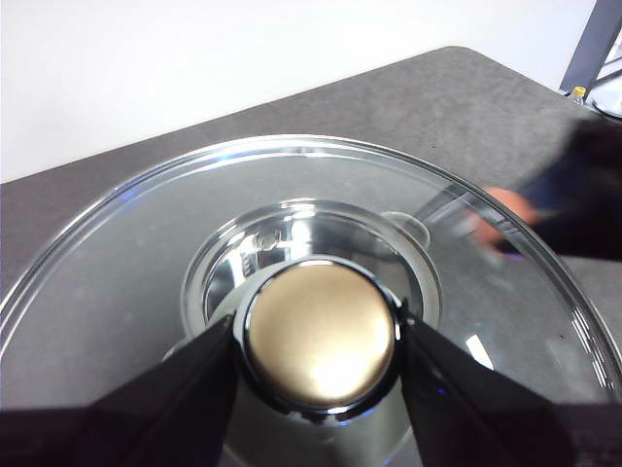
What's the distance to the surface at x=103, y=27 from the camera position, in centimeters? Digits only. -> 64.2
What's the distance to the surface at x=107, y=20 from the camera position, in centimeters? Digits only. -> 64.0
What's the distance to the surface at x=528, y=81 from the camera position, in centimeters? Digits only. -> 98.1
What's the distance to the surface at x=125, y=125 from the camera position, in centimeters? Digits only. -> 75.5
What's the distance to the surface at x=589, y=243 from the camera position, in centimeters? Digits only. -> 64.7
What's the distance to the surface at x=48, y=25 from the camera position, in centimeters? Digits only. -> 60.0
